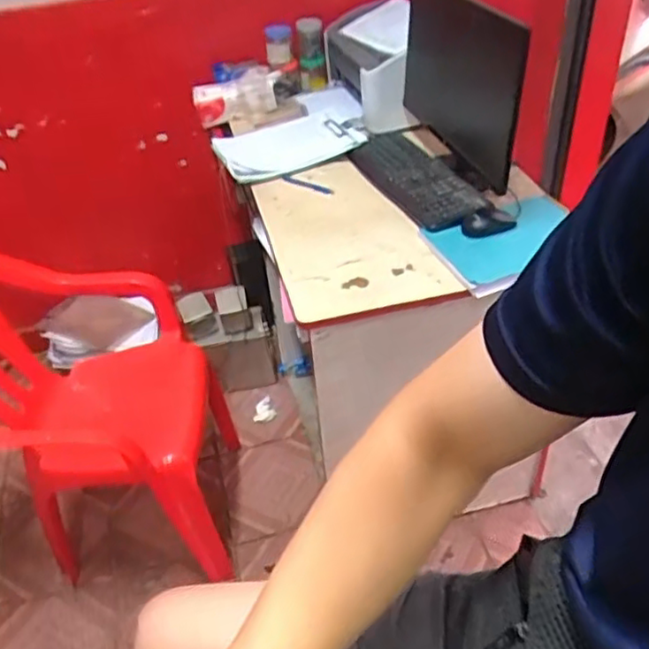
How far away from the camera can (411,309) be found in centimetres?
115.1

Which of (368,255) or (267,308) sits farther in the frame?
(267,308)

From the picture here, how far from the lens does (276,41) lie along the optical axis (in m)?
1.736

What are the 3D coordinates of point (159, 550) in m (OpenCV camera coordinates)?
(-0.432, 0.592, 1.727)

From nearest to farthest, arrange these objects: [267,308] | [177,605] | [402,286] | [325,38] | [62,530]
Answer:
[177,605] → [402,286] → [62,530] → [325,38] → [267,308]

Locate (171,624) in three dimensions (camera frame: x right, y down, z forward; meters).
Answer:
(-0.141, 0.275, 0.605)

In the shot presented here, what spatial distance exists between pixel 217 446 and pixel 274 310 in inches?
17.23

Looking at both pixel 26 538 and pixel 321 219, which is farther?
pixel 26 538

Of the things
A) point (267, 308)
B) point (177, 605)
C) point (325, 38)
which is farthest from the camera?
point (267, 308)

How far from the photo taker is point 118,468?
1.348 metres

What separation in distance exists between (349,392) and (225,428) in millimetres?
783

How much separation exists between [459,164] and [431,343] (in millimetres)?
461

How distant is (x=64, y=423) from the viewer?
59.04 inches

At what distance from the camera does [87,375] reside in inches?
61.76

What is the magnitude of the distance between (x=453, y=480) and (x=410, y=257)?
2.833 ft

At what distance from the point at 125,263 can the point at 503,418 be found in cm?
227.6

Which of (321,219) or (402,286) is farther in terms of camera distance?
(321,219)

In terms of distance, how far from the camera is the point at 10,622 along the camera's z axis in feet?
5.053

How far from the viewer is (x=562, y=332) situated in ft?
1.082

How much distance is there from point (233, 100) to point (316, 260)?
28.47 inches

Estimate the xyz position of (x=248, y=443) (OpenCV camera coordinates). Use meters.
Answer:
(-0.218, 0.343, 1.903)

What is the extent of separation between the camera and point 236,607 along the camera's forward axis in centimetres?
61.4

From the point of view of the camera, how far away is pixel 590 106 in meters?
1.720
